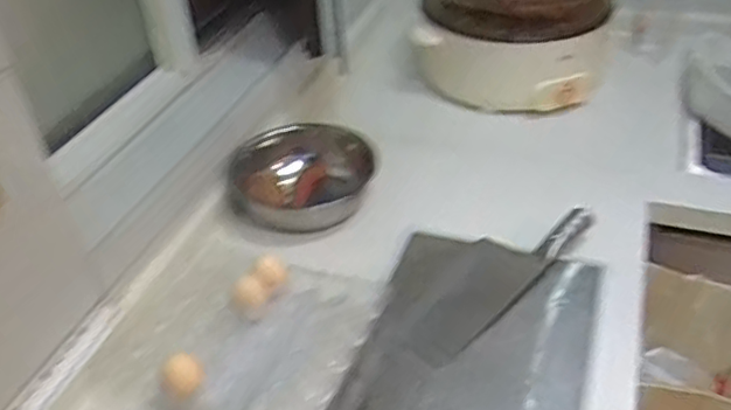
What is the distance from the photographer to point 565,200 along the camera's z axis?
4.610 feet

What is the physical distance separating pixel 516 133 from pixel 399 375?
0.711 meters

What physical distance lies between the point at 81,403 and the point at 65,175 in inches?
13.63

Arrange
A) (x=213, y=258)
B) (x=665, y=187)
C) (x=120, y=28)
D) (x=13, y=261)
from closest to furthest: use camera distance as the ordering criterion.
(x=13, y=261) < (x=213, y=258) < (x=120, y=28) < (x=665, y=187)

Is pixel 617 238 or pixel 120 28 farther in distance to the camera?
pixel 617 238

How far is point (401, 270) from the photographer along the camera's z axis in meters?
0.900

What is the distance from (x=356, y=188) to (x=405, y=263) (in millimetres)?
279

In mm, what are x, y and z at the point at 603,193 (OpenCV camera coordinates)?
(442, -22, 1320)

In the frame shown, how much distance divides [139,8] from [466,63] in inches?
23.70

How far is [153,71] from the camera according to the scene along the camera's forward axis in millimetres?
1157

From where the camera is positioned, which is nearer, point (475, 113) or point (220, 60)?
point (220, 60)

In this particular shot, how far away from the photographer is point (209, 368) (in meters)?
0.809

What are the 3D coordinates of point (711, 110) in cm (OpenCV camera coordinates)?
(60.6, -16.6, 124.1)

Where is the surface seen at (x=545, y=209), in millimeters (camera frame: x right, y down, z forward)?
(376, 10, 1478)

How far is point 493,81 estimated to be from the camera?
1293mm

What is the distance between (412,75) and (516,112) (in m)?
0.356

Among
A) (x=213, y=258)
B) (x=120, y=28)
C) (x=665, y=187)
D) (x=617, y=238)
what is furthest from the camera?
(x=617, y=238)

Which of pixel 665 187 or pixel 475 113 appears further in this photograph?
pixel 475 113

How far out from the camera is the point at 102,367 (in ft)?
2.768

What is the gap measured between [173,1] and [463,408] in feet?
2.590

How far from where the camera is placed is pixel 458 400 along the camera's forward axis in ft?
2.457

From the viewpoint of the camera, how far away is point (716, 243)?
3.504ft

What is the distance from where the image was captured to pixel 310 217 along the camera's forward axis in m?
1.057
